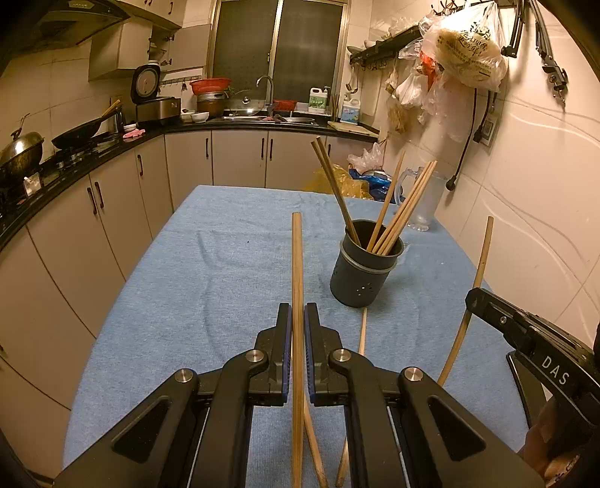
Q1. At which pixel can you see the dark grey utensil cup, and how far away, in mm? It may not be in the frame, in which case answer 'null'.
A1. (366, 270), 273 mm

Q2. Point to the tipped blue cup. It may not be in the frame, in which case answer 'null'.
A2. null

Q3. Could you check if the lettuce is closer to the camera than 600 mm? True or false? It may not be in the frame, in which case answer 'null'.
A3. null

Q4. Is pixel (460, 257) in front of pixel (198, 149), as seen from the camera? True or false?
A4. true

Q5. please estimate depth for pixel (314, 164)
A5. 1436 mm

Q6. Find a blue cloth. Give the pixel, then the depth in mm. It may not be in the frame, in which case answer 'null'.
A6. (233, 263), 359 mm

